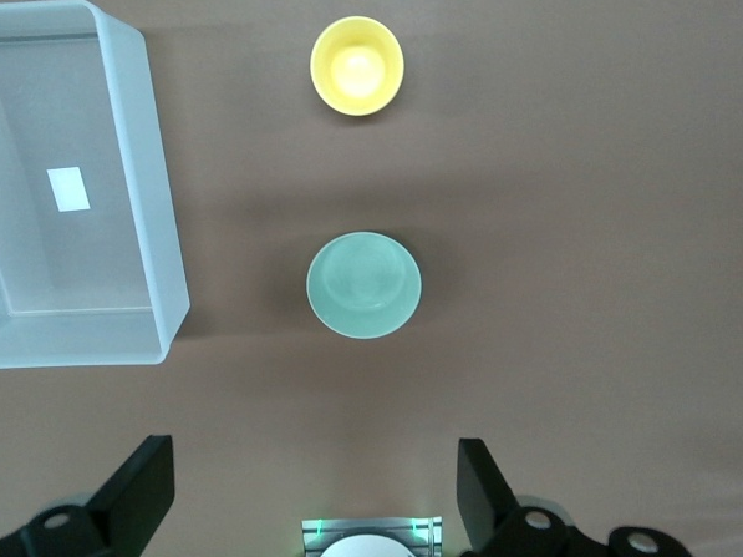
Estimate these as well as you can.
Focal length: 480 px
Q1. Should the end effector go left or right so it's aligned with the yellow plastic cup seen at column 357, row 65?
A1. Right

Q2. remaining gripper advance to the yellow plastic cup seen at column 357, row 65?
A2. 32.7cm

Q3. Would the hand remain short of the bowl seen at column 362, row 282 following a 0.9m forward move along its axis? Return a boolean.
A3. False

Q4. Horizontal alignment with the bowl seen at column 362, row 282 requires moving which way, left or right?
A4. Right

